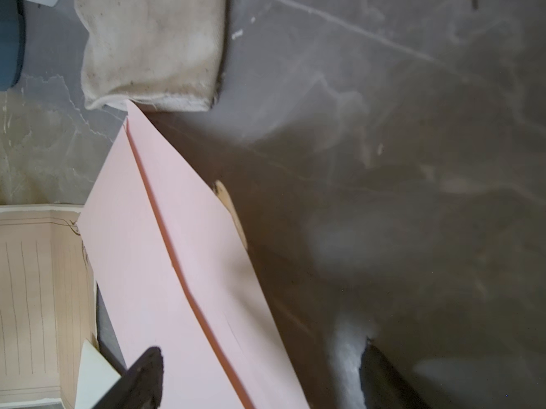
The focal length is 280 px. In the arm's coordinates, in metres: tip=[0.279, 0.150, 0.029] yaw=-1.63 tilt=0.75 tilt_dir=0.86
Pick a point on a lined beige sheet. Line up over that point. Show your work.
Lined beige sheet: at (17, 300)
Where the gripper would land: (295, 333)
Error right in the picture ≈ -0.289 m
Error up in the picture ≈ -0.045 m (measured parallel to the ground, though from here the point appears above the landing spot)
Picture right, in the arm's axes = (cos(yaw), sin(yaw)) = (cos(-1.63), sin(-1.63)) = (-0.059, -0.998)
Picture up, in the arm's axes = (-sin(yaw), cos(yaw)) = (0.998, -0.059)
Move = error right × picture right + error up × picture up = -0.289 × (-0.059, -0.998) + (-0.045) × (0.998, -0.059) = (-0.028, 0.291) m
New position = tip + move = (0.279, 0.150) + (-0.028, 0.291) = (0.251, 0.441) m
Distance to move = √((-0.028)² + 0.291²) = 0.292 m
Lined up already (within 0.02 m)? 0.292 ≥ 0.02, so no
